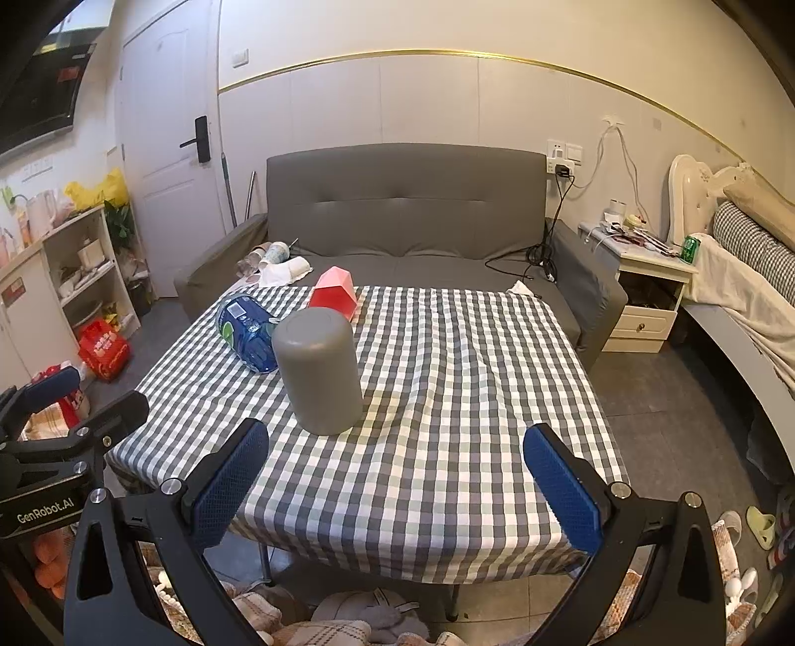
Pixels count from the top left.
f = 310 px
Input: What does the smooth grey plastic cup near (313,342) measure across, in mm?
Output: Close to 65mm.
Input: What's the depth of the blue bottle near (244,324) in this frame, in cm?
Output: I'd estimate 31.3cm.
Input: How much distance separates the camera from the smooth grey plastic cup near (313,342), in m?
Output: It's 0.224m away.
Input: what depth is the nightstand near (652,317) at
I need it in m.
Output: It's 0.985m away.
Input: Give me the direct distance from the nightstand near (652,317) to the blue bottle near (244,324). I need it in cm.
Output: Just about 144.3cm.
